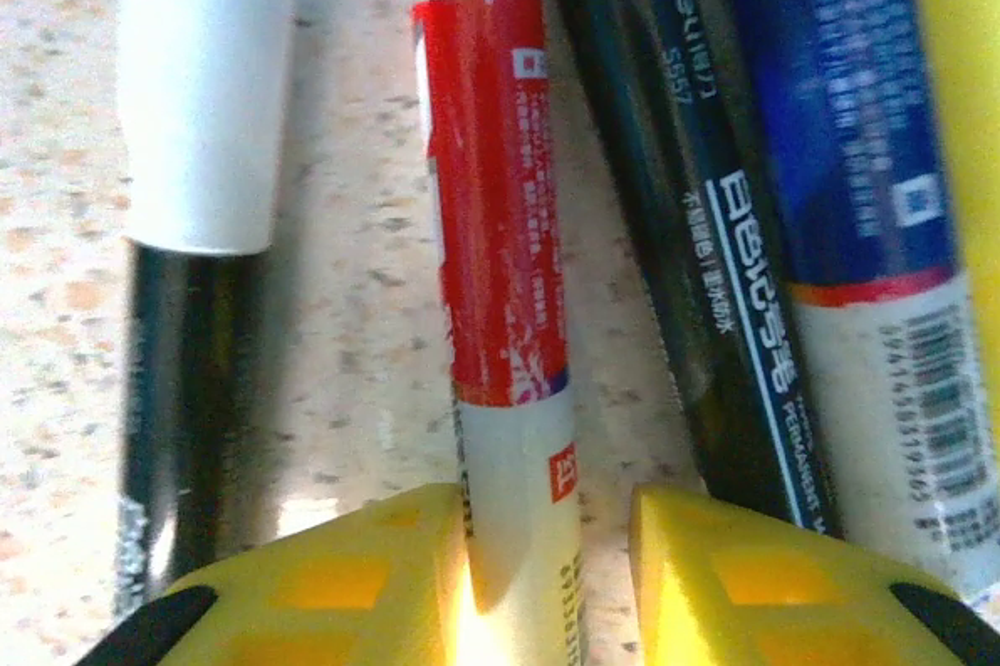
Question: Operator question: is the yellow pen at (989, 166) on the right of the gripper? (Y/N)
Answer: Y.

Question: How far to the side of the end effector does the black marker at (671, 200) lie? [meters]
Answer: 0.013 m to the right.

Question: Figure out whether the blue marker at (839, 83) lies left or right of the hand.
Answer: Right.

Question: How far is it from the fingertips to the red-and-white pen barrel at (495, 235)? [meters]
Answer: 0.045 m.

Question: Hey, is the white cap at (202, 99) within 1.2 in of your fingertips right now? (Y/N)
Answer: N.

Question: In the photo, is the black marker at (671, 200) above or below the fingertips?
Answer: Above.

